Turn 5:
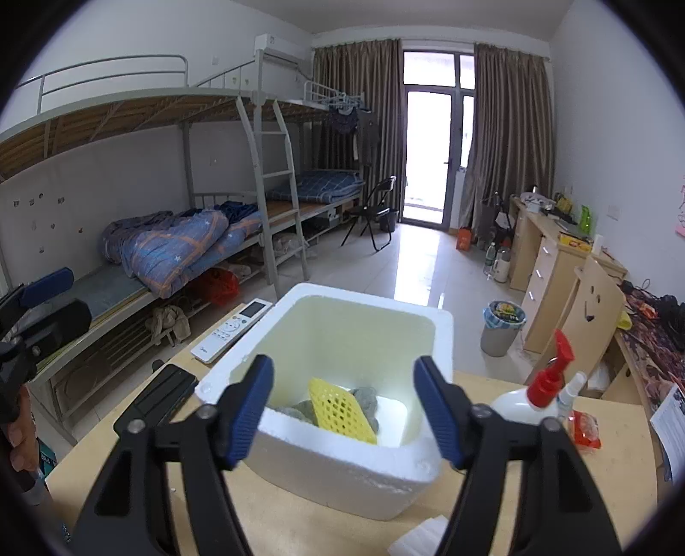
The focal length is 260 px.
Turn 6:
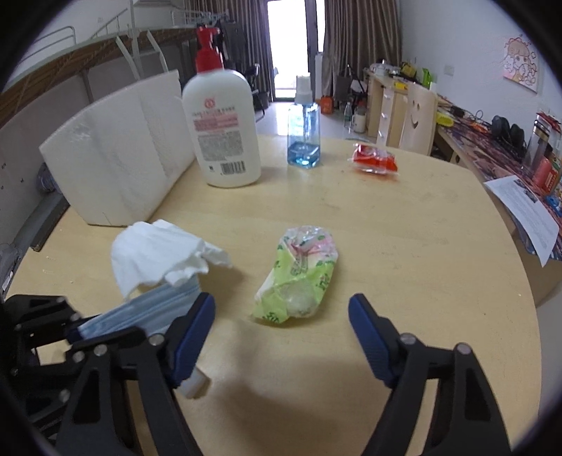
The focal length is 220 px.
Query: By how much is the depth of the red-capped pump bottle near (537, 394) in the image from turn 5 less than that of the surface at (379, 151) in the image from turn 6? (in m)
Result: 0.11 meters
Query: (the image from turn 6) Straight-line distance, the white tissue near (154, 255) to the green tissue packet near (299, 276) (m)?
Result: 0.10 meters
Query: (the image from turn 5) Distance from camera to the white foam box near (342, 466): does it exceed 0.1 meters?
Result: Yep
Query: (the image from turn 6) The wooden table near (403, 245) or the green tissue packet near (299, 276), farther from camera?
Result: The wooden table
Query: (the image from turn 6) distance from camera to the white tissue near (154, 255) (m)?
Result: 0.12 meters
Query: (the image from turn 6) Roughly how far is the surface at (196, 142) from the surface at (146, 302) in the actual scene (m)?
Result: 0.18 meters
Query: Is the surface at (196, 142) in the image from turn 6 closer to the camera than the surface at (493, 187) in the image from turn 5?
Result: Yep
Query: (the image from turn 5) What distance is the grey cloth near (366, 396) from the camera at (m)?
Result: 0.31 meters
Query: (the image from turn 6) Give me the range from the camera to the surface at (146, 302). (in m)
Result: 0.12 meters
